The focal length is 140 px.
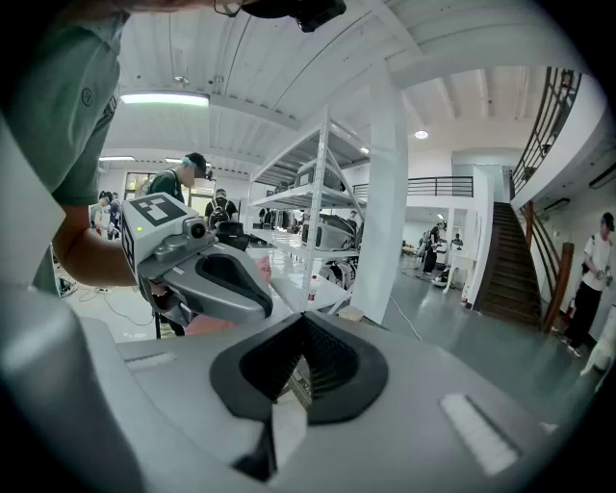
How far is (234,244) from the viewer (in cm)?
164.7

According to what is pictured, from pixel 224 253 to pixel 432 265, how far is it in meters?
4.933

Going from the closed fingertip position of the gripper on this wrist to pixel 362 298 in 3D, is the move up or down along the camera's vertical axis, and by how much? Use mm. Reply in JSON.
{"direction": "down", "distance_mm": 404}

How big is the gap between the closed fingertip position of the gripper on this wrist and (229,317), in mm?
62

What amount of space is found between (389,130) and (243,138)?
9.903ft

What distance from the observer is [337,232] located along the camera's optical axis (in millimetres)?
1068

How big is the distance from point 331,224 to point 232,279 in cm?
94.4

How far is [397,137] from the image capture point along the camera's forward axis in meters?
0.830

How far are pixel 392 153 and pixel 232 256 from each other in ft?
3.870

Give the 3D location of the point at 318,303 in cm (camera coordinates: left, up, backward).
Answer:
(-8.5, -49.3, -109.6)

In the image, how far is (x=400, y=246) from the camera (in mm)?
1053

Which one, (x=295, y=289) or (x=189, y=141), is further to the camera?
(x=189, y=141)

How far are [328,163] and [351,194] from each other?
297mm

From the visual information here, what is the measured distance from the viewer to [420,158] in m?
5.165

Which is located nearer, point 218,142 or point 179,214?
point 179,214

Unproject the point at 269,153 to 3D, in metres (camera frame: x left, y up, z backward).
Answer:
(0.995, 2.291, -3.393)

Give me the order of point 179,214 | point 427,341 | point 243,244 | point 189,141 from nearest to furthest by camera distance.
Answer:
point 179,214 < point 427,341 < point 243,244 < point 189,141

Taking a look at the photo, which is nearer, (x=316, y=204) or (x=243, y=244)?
(x=316, y=204)

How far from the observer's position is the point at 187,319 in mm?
137

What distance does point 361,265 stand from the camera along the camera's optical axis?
109.8 centimetres

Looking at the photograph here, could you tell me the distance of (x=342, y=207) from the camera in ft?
4.940

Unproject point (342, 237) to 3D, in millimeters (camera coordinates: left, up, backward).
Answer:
(-270, 33, -1109)

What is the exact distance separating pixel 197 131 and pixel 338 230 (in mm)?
3467

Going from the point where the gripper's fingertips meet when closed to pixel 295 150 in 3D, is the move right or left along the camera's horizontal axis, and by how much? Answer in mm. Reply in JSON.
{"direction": "left", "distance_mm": 102}

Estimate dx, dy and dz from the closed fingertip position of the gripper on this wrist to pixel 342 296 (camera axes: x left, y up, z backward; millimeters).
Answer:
(-331, -455, -1180)

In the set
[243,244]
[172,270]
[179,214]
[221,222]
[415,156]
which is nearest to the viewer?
[172,270]

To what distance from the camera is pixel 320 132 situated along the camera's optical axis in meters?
0.809
